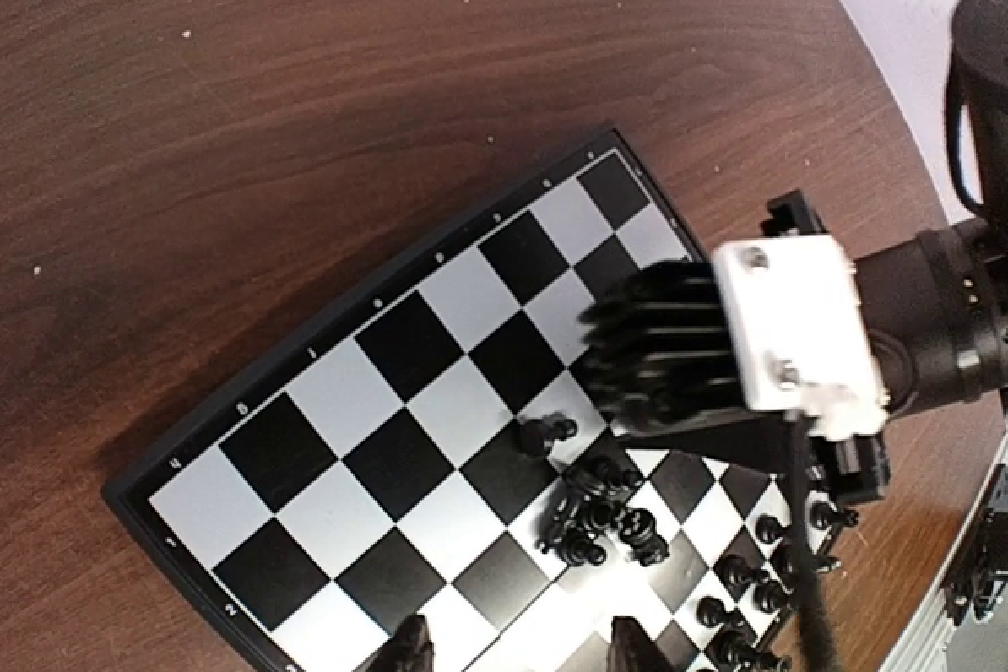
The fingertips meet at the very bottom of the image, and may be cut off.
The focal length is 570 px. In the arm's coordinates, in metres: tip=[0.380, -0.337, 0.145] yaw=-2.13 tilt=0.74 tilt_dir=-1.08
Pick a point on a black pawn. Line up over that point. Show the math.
Black pawn: pixel (713, 613)
Going straight down, the gripper lands at: (392, 549)
Offset right in the picture: about 0.156 m
Offset up in the picture: about -0.046 m
Picture right, in the arm's axes = (cos(yaw), sin(yaw)) = (cos(-2.13), sin(-2.13)) = (-0.531, -0.848)
Picture up, in the arm's axes = (-sin(yaw), cos(yaw)) = (0.848, -0.531)
Move = offset right * picture right + offset up * picture up = 0.156 * (-0.531, -0.848) + (-0.046) * (0.848, -0.531) = (-0.122, -0.108) m
Target = tip + move = (0.380, -0.337) + (-0.122, -0.108) = (0.258, -0.445) m
Distance to move = sqrt((-0.122)^2 + (-0.108)^2) = 0.163 m
Lined up before the move (within 0.02 m)? 0.163 >= 0.02, so no
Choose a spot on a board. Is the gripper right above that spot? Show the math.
Board: pixel (353, 490)
Going straight down, the gripper lands at: (392, 549)
Offset right in the picture: about -0.015 m
Offset up in the picture: about 0.022 m
Picture right, in the arm's axes = (cos(yaw), sin(yaw)) = (cos(-2.13), sin(-2.13)) = (-0.531, -0.848)
Picture up, in the arm's axes = (-sin(yaw), cos(yaw)) = (0.848, -0.531)
Move = offset right * picture right + offset up * picture up = -0.015 * (-0.531, -0.848) + 0.022 * (0.848, -0.531) = (0.027, 0.001) m
Target = tip + move = (0.380, -0.337) + (0.027, 0.001) = (0.407, -0.336) m
Distance to move = sqrt(0.027^2 + 0.001^2) = 0.027 m
Lined up (within 0.02 m)? 0.027 >= 0.02, so no
